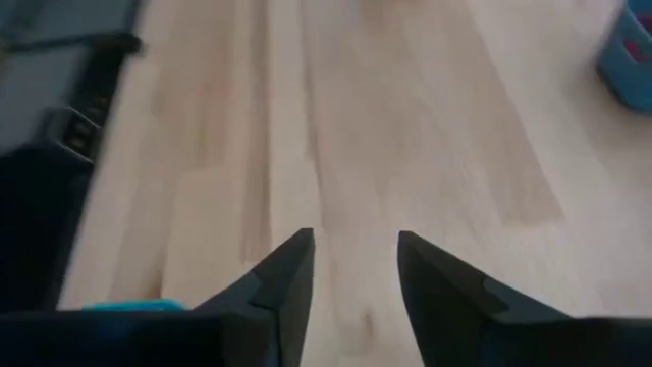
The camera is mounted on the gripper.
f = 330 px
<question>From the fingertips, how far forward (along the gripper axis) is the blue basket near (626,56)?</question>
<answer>Approx. 20 cm.</answer>
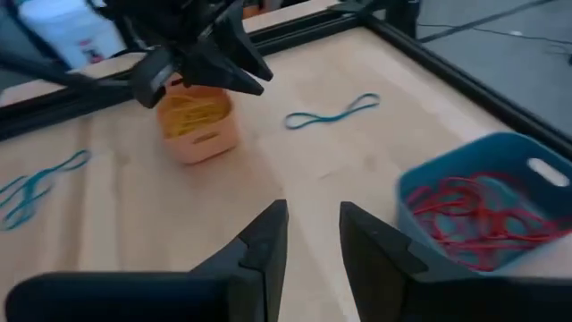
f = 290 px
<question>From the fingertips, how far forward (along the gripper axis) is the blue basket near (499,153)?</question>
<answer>Approx. 19 cm.</answer>
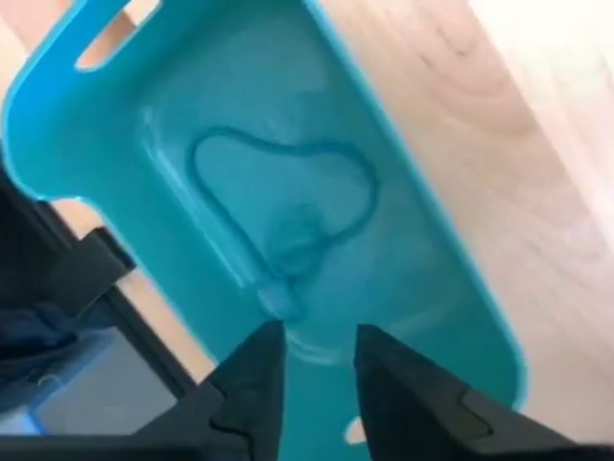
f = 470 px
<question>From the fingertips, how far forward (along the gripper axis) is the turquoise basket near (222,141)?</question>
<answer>Approx. 8 cm.</answer>
